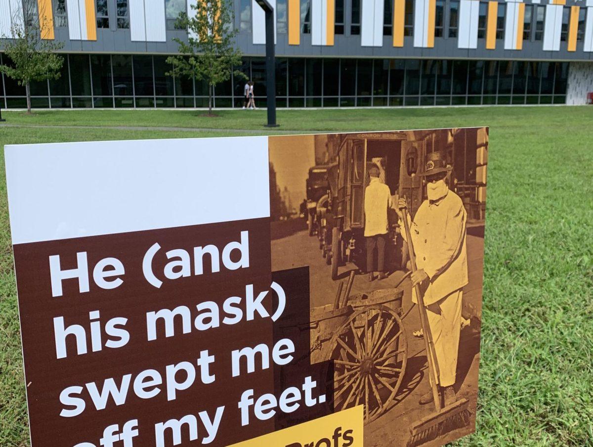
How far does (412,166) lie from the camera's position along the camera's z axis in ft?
6.60

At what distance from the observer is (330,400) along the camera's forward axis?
1982 millimetres

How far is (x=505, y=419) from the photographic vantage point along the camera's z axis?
2.59m

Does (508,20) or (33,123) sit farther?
(508,20)

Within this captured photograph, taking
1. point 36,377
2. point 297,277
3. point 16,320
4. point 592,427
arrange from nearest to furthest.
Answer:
point 36,377 → point 297,277 → point 592,427 → point 16,320

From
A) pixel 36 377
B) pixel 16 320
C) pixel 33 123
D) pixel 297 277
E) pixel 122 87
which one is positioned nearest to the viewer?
pixel 36 377

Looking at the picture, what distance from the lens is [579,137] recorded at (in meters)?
14.0

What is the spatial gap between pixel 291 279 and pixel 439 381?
2.71ft

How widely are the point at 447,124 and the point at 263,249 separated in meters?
19.5

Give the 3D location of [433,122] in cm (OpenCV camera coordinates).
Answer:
(502, -369, 2123)

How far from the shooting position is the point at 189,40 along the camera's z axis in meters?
27.6

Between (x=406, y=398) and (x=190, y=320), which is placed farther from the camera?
(x=406, y=398)

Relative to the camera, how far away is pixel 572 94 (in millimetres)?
42312

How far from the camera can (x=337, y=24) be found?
33812mm

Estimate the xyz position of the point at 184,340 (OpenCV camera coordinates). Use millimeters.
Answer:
(-324, 340, 1673)

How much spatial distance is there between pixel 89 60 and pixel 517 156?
89.9 feet

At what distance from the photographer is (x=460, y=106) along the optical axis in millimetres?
37031

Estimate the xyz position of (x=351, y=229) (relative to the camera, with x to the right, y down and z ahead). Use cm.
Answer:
(18, 2, 192)

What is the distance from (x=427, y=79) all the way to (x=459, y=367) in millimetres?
37746

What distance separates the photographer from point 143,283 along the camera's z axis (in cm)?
159

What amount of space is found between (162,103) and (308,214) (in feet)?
108

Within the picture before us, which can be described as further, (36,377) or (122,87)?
(122,87)

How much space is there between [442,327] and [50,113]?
27.1 meters
